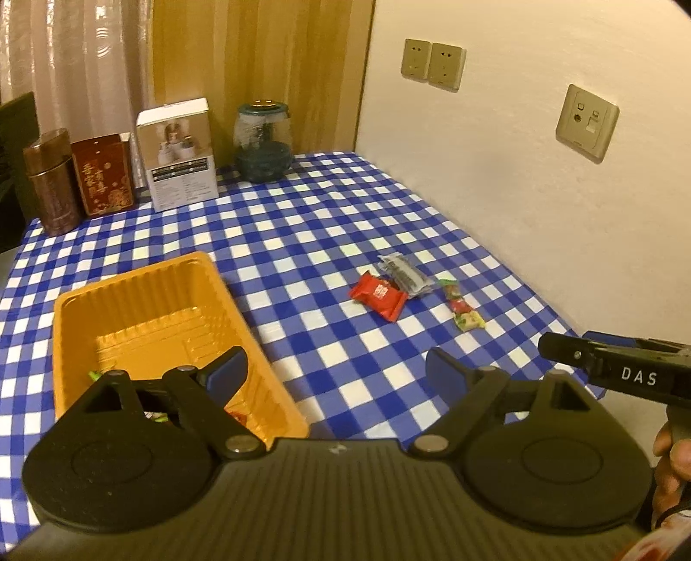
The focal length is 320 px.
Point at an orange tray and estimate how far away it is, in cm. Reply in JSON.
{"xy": [145, 322], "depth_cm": 35.7}
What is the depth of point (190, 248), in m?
0.476
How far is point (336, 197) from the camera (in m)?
0.633
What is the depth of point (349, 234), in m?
0.540
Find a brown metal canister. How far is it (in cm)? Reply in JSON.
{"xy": [68, 215], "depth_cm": 46.0}
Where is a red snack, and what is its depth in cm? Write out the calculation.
Position in the image: (375, 293)
Opposite edges: (358, 282), (401, 309)
Span in pixels = √((401 - 358)² + (309 - 282)²) = 51 px
True span ≈ 6.7 cm
Depth = focal length · true span / span in pixels = 320 · 6.7 / 51 = 42.0 cm
